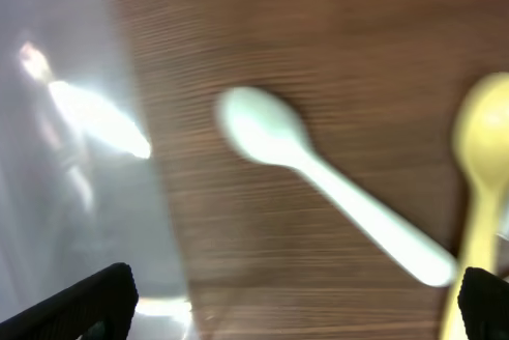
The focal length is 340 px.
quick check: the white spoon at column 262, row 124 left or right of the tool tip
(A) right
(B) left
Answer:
(B)
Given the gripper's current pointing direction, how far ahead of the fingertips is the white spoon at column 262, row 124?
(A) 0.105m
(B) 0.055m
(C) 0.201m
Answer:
(A)
